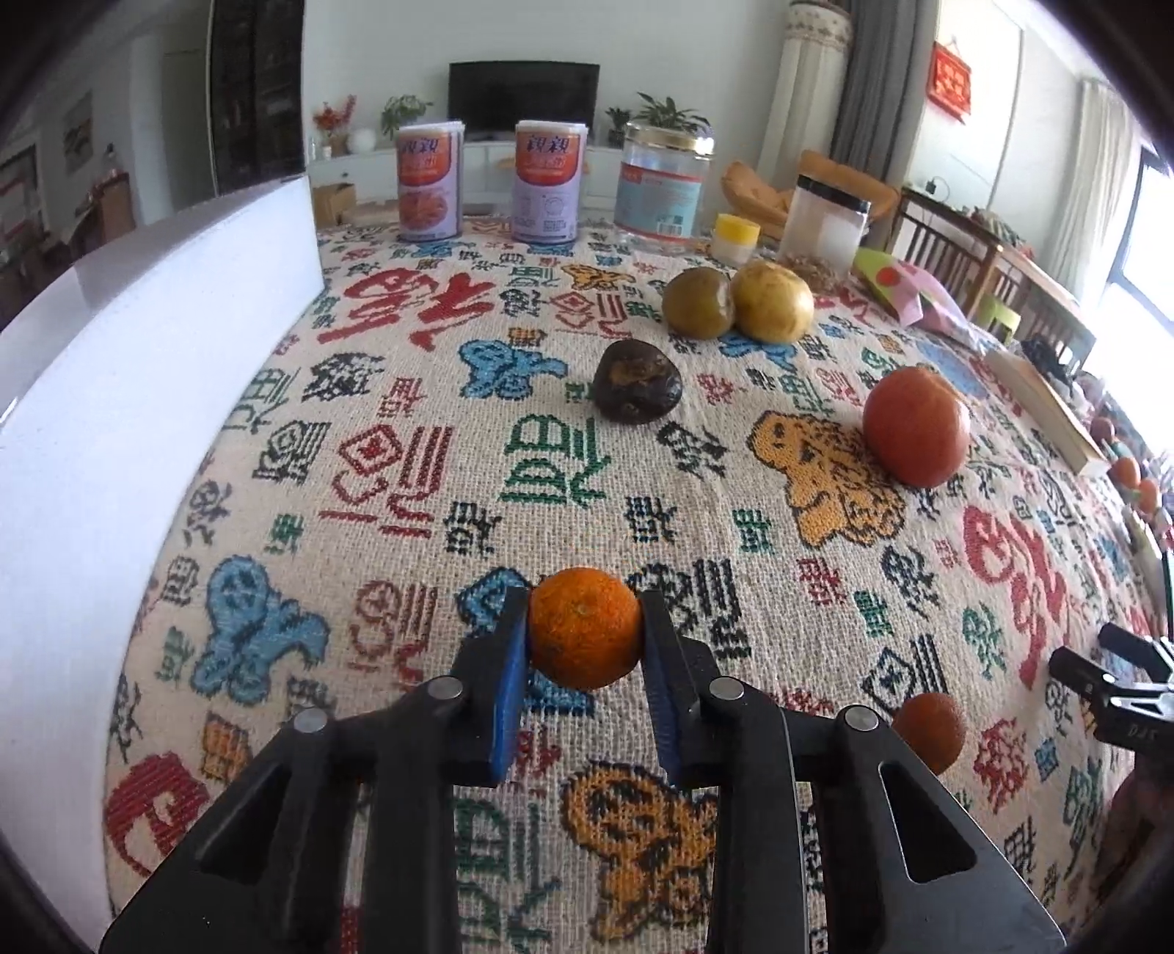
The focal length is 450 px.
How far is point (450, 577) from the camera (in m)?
0.15
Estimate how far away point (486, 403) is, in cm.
20.9
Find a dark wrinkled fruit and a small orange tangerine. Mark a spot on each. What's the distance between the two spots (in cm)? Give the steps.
Dark wrinkled fruit: pixel (637, 382), depth ≈ 19.5 cm
Small orange tangerine: pixel (585, 628), depth ≈ 9.3 cm
Difference across the image ≈ 7.9 cm
Depth difference = 19.5 − 9.3 = 10.2 cm
Straight-line distance = √(difference across the image² + depth difference²) = √(7.9² + 10.2²) = 12.9 cm
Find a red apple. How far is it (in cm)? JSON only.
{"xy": [916, 426], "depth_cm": 17.9}
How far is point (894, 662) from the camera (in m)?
0.13
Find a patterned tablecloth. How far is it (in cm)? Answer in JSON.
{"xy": [412, 470], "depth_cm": 17.7}
